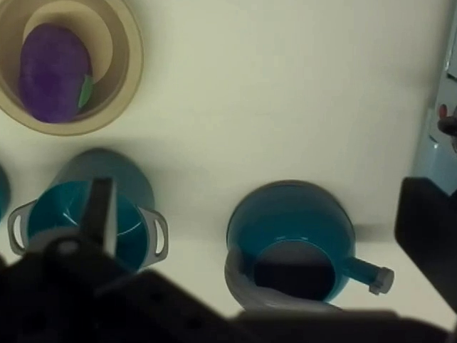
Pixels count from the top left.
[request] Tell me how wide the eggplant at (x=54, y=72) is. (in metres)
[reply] 0.062 m
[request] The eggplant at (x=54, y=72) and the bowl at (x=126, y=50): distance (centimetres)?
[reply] 6.9 cm
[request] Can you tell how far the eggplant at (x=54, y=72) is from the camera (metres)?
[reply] 0.445 m
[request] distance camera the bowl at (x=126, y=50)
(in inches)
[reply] 18.6 in
